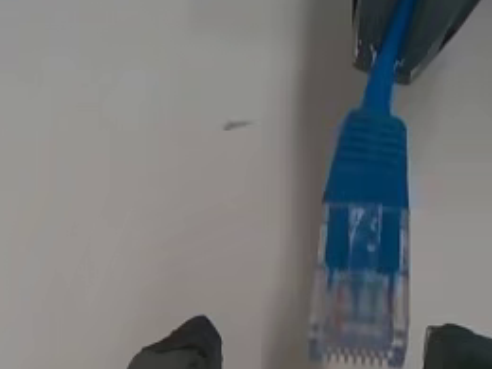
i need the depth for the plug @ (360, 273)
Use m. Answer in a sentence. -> The depth of the plug @ (360, 273) is 0.096 m.
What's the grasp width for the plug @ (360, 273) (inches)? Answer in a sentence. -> The plug @ (360, 273) has a width of 0.5 in.
